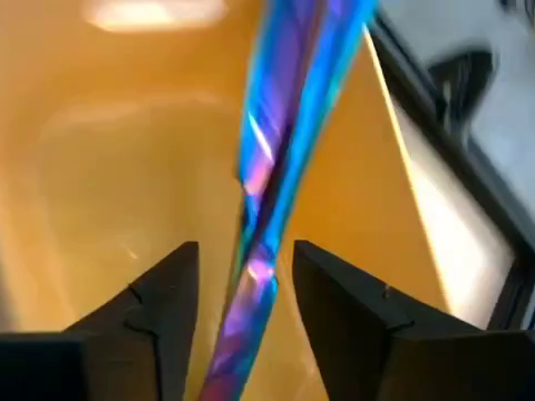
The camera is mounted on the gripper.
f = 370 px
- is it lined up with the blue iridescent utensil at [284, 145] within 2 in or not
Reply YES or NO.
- YES
